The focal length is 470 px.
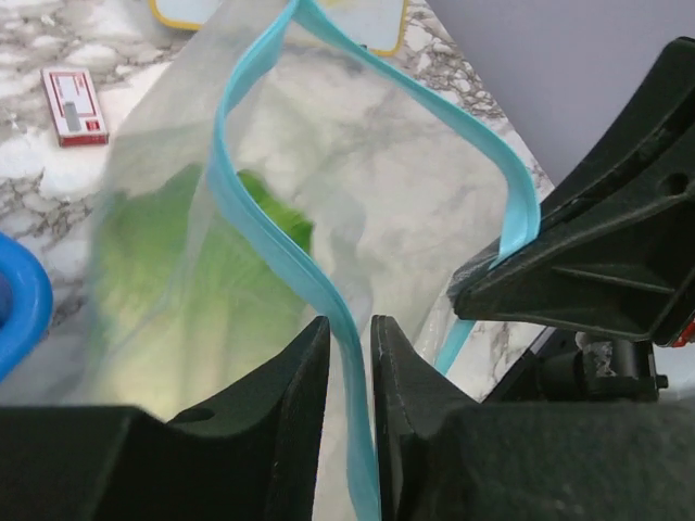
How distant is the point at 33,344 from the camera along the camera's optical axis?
0.258 meters

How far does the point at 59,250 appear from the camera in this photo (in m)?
0.391

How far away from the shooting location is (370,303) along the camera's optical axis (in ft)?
1.659

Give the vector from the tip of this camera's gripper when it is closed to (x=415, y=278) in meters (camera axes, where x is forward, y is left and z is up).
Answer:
(0.384, -0.077, 0.000)

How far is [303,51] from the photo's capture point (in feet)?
1.879

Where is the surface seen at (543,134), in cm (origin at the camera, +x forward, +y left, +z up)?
(72.9, -31.1, 20.0)

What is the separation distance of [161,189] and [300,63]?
0.246 metres

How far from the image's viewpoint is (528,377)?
1.797 feet

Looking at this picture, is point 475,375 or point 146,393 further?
point 475,375

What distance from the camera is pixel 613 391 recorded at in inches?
17.50

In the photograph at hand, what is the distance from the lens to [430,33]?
27.66 inches

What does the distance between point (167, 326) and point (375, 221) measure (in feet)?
0.849

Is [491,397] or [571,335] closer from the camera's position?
[491,397]

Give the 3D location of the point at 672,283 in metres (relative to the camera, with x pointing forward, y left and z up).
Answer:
(0.164, -0.119, -0.009)

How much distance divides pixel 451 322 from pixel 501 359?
41.8 cm

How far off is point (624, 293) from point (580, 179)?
49mm

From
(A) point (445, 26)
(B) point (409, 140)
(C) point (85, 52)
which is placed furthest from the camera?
(A) point (445, 26)

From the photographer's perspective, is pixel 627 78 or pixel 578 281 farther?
pixel 627 78

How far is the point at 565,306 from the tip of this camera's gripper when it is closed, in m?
0.084

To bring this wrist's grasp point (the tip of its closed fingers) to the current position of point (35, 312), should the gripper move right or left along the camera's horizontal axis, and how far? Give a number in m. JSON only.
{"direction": "left", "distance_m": 0.169}

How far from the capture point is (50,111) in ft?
1.388

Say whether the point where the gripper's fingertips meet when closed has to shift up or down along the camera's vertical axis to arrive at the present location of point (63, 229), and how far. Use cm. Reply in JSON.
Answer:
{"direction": "up", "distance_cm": 4.6}

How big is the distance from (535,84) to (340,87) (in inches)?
12.74

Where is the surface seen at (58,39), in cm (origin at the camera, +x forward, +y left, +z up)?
(45.0, 26.7, 20.5)

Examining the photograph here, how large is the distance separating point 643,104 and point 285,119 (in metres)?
0.423

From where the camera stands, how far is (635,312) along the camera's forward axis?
0.579 feet

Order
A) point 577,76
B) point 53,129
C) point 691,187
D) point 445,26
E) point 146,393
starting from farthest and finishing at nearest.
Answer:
point 445,26, point 577,76, point 53,129, point 146,393, point 691,187
